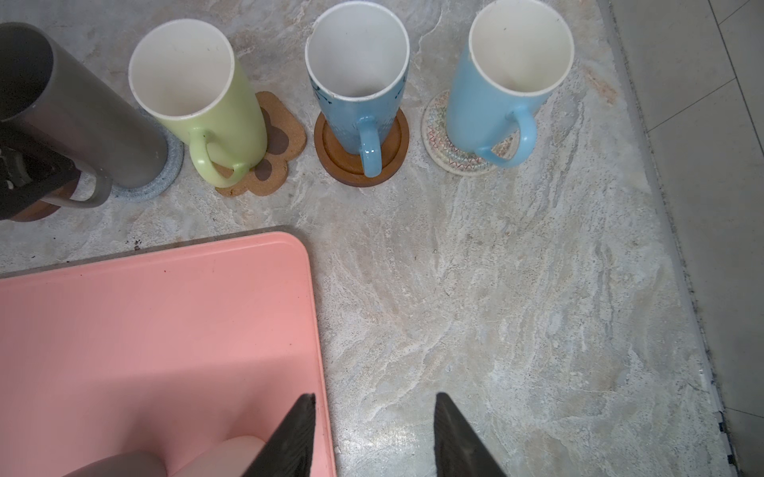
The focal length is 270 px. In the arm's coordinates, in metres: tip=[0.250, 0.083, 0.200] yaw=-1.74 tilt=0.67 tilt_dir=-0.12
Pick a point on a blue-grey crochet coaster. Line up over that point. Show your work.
Blue-grey crochet coaster: pixel (167, 173)
Going straight down, the gripper lands at: (371, 346)
Error right in the picture: about -0.232 m
Error up in the picture: about 0.181 m
Picture right, in the arm's axes = (cos(yaw), sin(yaw)) = (cos(-1.74), sin(-1.74)) = (-0.168, -0.986)
Picture up, in the arm's axes = (-sin(yaw), cos(yaw)) = (0.986, -0.168)
Move = error right * picture right + error up * picture up = -0.232 * (-0.168, -0.986) + 0.181 * (0.986, -0.168) = (0.217, 0.198) m
Goal = tip + move = (0.250, 0.083) + (0.217, 0.198) = (0.467, 0.281) m
Distance to move = sqrt(0.217^2 + 0.198^2) = 0.294 m
Already lined up (within 0.02 m)? 0.294 >= 0.02, so no
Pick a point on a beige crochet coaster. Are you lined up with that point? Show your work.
Beige crochet coaster: pixel (440, 144)
Going straight down, the gripper lands at: (371, 346)
Error right in the picture: about 0.082 m
Error up in the picture: about 0.212 m
Picture right, in the arm's axes = (cos(yaw), sin(yaw)) = (cos(-1.74), sin(-1.74)) = (-0.168, -0.986)
Picture up, in the arm's axes = (-sin(yaw), cos(yaw)) = (0.986, -0.168)
Move = error right * picture right + error up * picture up = 0.082 * (-0.168, -0.986) + 0.212 * (0.986, -0.168) = (0.195, -0.116) m
Goal = tip + move = (0.250, 0.083) + (0.195, -0.116) = (0.445, -0.033) m
Distance to move = sqrt(0.195^2 + (-0.116)^2) = 0.227 m
Lined up (within 0.02 m)? 0.227 >= 0.02, so no
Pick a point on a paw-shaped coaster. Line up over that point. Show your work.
Paw-shaped coaster: pixel (285, 140)
Going straight down, the gripper lands at: (371, 346)
Error right in the picture: about -0.099 m
Error up in the picture: about 0.217 m
Picture right, in the arm's axes = (cos(yaw), sin(yaw)) = (cos(-1.74), sin(-1.74)) = (-0.168, -0.986)
Picture up, in the arm's axes = (-sin(yaw), cos(yaw)) = (0.986, -0.168)
Move = error right * picture right + error up * picture up = -0.099 * (-0.168, -0.986) + 0.217 * (0.986, -0.168) = (0.231, 0.061) m
Goal = tip + move = (0.250, 0.083) + (0.231, 0.061) = (0.481, 0.144) m
Distance to move = sqrt(0.231^2 + 0.061^2) = 0.239 m
Already lined up (within 0.02 m)? 0.239 >= 0.02, so no
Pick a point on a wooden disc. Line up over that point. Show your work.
Wooden disc: pixel (395, 161)
Going straight down, the gripper lands at: (371, 346)
Error right in the picture: about 0.028 m
Error up in the picture: about 0.190 m
Picture right, in the arm's axes = (cos(yaw), sin(yaw)) = (cos(-1.74), sin(-1.74)) = (-0.168, -0.986)
Picture up, in the arm's axes = (-sin(yaw), cos(yaw)) = (0.986, -0.168)
Move = error right * picture right + error up * picture up = 0.028 * (-0.168, -0.986) + 0.190 * (0.986, -0.168) = (0.183, -0.060) m
Goal = tip + move = (0.250, 0.083) + (0.183, -0.060) = (0.433, 0.023) m
Distance to move = sqrt(0.183^2 + (-0.060)^2) = 0.193 m
Already lined up (within 0.02 m)? 0.193 >= 0.02, so no
